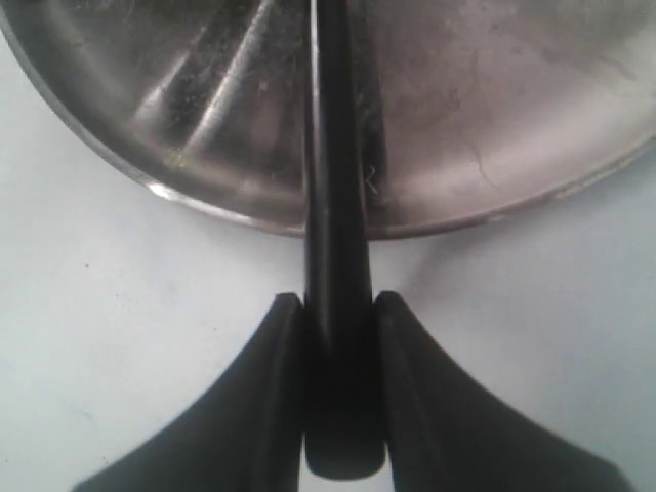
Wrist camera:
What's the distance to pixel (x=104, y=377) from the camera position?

Approximately 6.6 in.

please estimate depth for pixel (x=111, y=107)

It's roughly 6.6 in from the lens.

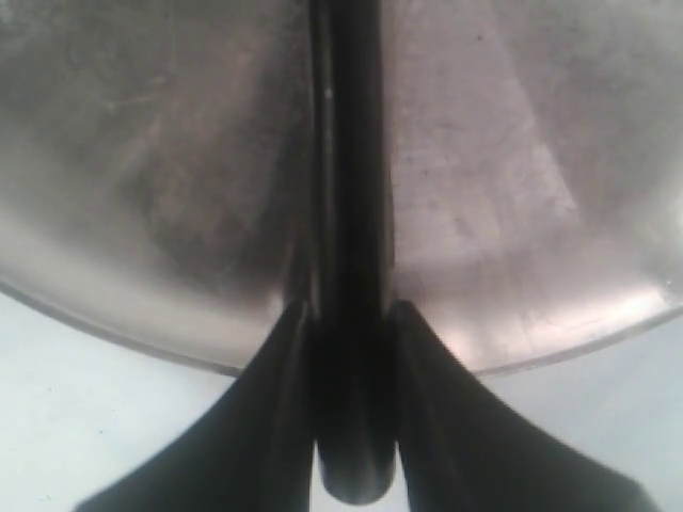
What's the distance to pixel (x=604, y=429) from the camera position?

Approximately 6.1 in.

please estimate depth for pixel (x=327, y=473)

It's roughly 4.6 in from the lens.

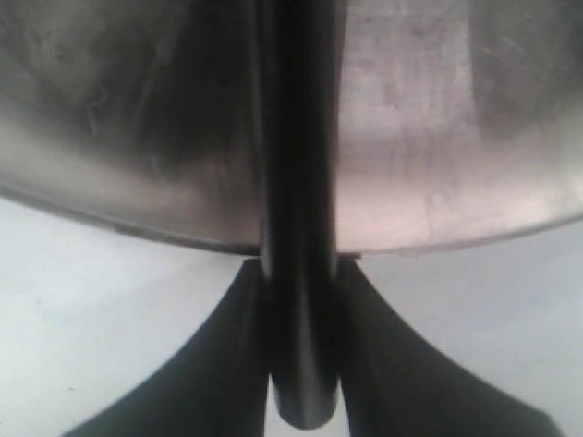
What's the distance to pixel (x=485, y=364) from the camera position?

Approximately 6.7 in.

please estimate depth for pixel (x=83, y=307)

It's roughly 5.1 in from the lens.

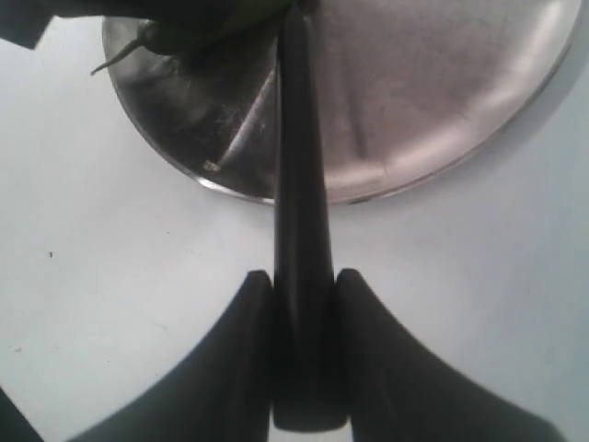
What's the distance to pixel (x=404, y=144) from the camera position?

Approximately 9.0 in.

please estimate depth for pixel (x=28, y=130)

It's roughly 11.6 in from the lens.

